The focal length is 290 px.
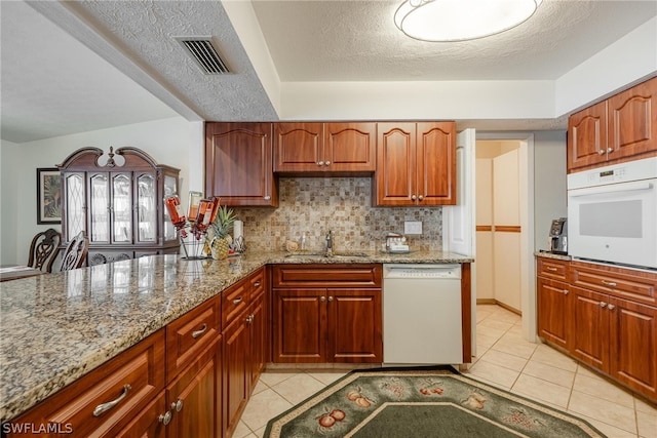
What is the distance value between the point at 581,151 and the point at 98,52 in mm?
3397

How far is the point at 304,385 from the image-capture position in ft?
6.98

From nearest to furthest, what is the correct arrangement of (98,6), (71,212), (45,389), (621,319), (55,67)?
(45,389) → (98,6) → (621,319) → (55,67) → (71,212)

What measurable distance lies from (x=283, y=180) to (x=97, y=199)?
2.71m

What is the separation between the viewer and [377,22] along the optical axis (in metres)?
1.80

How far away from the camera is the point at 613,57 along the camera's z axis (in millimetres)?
2066

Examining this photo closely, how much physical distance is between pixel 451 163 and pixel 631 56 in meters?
1.29

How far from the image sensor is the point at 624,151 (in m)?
2.00

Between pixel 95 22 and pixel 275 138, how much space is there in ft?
4.64

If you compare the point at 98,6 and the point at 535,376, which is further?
the point at 535,376

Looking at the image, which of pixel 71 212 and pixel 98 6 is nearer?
pixel 98 6

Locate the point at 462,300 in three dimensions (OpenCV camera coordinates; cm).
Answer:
(107, 65, 230)

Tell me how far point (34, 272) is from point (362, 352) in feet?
10.2

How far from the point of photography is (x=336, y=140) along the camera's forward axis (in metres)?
2.56

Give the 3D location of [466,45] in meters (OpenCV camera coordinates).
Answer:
(0.98, -1.23, 2.04)

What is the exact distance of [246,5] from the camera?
1.55m

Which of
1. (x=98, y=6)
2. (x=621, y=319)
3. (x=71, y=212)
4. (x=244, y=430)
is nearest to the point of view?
(x=98, y=6)

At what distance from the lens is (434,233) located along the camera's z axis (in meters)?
2.89

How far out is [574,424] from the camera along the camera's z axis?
169cm

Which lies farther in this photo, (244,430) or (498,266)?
(498,266)

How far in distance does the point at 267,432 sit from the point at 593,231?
2693 mm

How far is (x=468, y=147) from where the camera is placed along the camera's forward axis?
2.49 meters

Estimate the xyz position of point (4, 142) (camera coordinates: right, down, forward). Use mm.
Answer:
(-5023, -1194, 4469)
